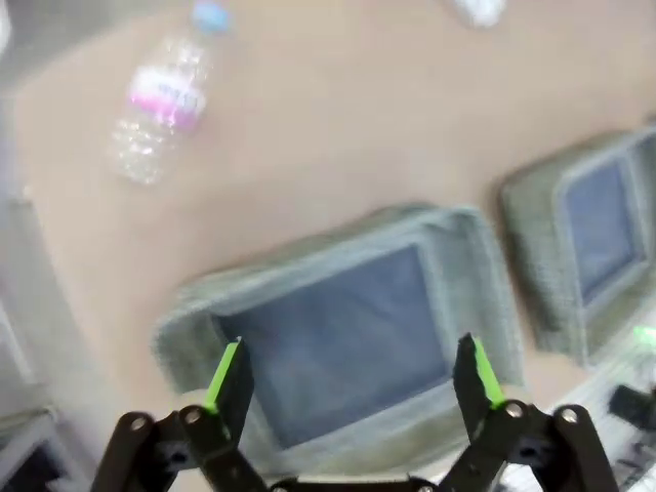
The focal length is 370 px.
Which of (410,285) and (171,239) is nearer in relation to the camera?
(171,239)

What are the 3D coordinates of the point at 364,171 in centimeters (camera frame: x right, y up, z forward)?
(2.9, 7.6, 34.3)

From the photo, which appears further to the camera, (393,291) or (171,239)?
(393,291)

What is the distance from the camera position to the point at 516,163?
0.374m

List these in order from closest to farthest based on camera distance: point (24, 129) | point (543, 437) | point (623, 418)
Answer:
point (543, 437) → point (24, 129) → point (623, 418)

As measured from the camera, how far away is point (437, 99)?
1.151 feet

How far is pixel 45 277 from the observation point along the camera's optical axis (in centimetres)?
107.2

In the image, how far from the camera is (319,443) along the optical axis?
14.03 inches

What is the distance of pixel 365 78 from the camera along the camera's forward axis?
1.099 ft

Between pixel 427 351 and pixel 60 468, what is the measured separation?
1469 millimetres

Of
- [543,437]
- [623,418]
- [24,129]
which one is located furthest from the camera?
[623,418]

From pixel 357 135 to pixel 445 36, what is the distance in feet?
0.531

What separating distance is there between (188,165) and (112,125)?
9.0cm

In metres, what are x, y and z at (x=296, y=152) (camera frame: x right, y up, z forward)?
(-0.033, 0.091, 0.330)

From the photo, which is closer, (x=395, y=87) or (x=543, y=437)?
(x=543, y=437)

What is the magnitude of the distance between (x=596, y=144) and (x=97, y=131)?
554mm

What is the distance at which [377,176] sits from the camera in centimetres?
34.6

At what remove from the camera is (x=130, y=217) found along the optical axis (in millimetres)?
307

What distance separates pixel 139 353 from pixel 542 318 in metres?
0.426

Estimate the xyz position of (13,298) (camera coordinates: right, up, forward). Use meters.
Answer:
(-1.243, -0.182, 1.048)

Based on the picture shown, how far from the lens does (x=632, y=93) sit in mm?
414

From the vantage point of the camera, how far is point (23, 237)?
1.034 meters

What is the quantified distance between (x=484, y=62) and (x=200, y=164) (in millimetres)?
324
